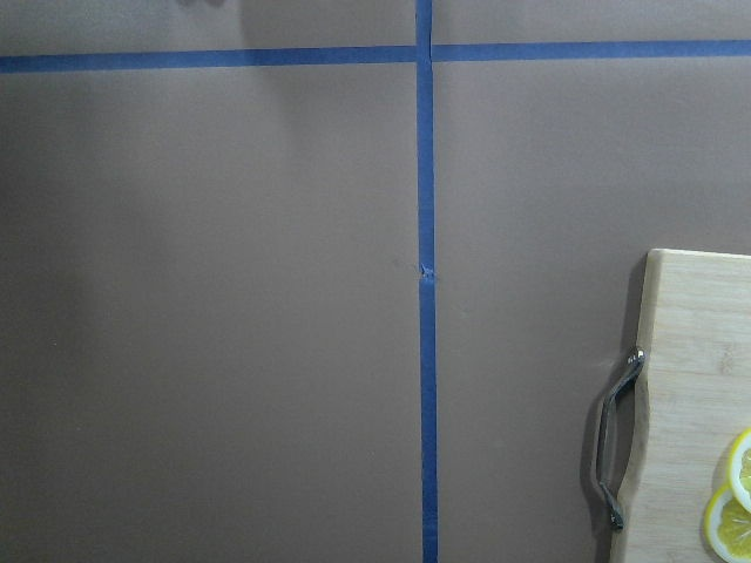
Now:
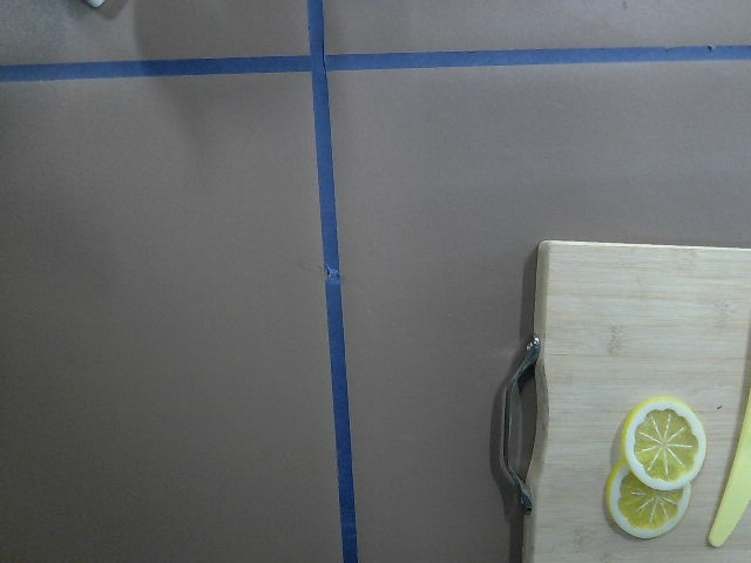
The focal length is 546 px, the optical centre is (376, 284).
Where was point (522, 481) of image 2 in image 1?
[614, 498]
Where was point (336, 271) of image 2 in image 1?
[431, 271]
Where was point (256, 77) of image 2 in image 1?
[359, 68]
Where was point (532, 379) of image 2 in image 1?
[630, 393]
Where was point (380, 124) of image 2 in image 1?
[485, 119]
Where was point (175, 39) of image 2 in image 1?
[280, 27]
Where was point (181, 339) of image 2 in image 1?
[273, 331]
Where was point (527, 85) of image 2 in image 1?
[646, 79]
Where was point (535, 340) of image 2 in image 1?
[639, 354]
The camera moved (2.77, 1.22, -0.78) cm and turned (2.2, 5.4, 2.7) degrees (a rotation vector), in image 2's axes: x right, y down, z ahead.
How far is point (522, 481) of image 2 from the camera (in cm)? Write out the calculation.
In image 1: (614, 498)
Lens distortion: small
Corrected for the turn = (614, 498) rotated by (-2.2, -5.4, -2.7) degrees = (568, 504)
Parallax in x = 568 - 522 = 46 px
Pixels from centre = 568 - 376 = 192 px
Depth = (focal length * move right - pixels from centre * move ahead) / parallax = (546 * 2.77 - 192 * (-0.78)) / 46 = (1512.42 - (-149.76)) / 46 = 1662.18 / 46 = 36.1 cm
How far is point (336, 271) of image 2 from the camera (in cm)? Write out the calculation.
In image 1: (431, 271)
Lens distortion: small
Corrected for the turn = (431, 271) rotated by (-2.2, -5.4, -2.7) degrees = (379, 291)
Parallax in x = 379 - 336 = 43 px
Pixels from centre = 379 - 376 = 3 px
Depth = (focal length * move right - pixels from centre * move ahead) / parallax = (546 * 2.77 - 3 * (-0.78)) / 43 = (1512.42 - (-2.34)) / 43 = 1514.76 / 43 = 35.2 cm
